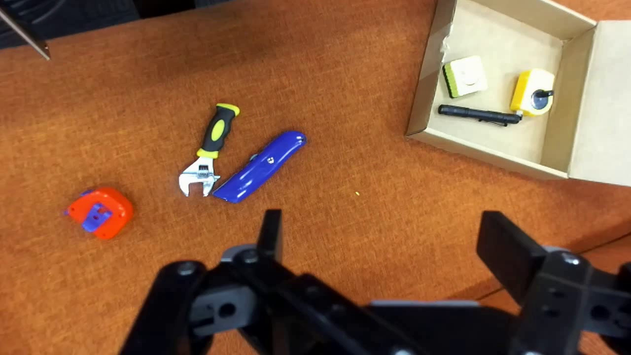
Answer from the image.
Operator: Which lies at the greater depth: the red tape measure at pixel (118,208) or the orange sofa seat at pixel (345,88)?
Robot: It would be the orange sofa seat.
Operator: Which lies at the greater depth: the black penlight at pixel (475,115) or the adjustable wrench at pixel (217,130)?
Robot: It would be the black penlight.
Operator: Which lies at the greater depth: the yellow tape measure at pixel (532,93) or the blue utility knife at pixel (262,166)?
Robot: It would be the yellow tape measure.
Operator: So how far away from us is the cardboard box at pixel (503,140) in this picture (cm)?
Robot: About 55.8 cm from the camera.
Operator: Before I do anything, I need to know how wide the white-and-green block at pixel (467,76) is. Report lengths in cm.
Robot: Probably around 5.7 cm.
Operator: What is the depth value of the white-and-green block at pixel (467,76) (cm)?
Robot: I'd estimate 52.5 cm.
